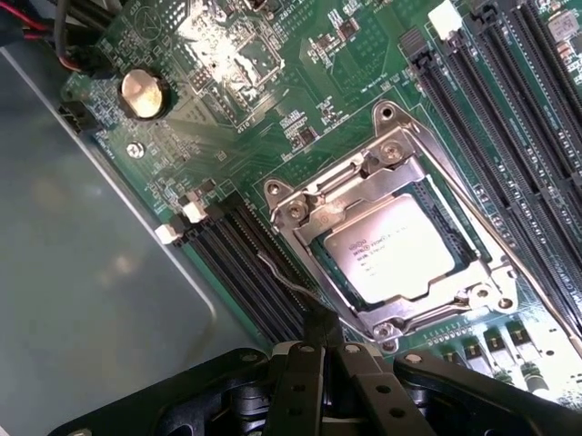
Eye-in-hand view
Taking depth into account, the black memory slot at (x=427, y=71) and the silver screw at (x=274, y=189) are 76 millimetres apart.
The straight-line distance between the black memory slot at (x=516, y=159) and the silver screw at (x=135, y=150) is 159 millimetres.
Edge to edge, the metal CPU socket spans 42 millimetres.
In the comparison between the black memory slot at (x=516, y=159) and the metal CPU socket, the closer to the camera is the black memory slot.
